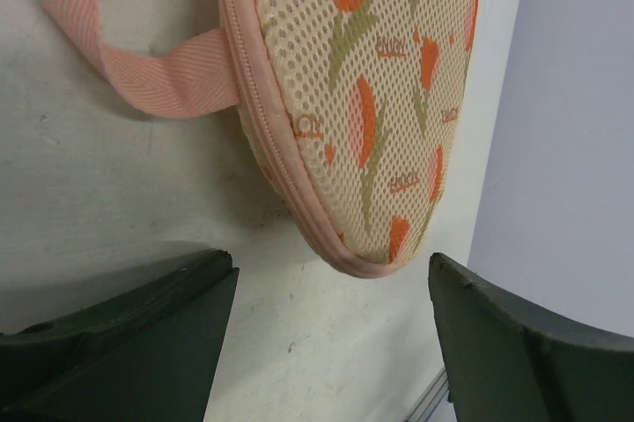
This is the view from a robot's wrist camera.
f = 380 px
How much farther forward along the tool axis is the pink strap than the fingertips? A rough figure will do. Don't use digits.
one centimetre
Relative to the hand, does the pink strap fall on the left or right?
left
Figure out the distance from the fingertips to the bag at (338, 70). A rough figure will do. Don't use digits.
seven centimetres
